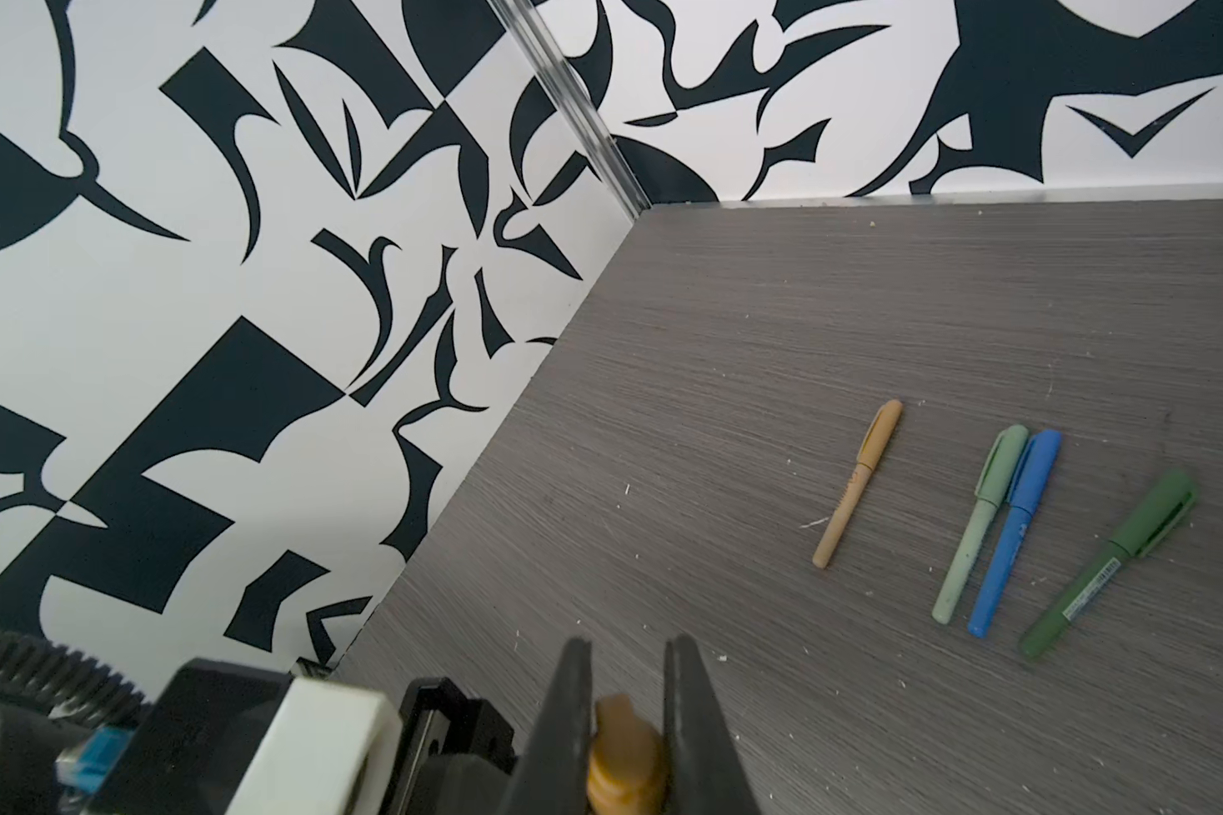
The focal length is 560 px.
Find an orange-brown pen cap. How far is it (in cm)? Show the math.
Position in the image: (882, 428)
Edges: (864, 465), (895, 399)
Size in the image = √((895 - 864)² + (465 - 399)²) = 73 px
Physical size ≈ 5.7 cm
Distance from the camera = focal length · physical size / size in the image = 560 · 5.7 / 73 = 43.7 cm
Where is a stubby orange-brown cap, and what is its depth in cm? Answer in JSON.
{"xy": [626, 786], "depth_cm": 7.5}
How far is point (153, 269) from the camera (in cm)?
52.8
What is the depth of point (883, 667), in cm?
35.6
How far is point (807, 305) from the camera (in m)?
0.570
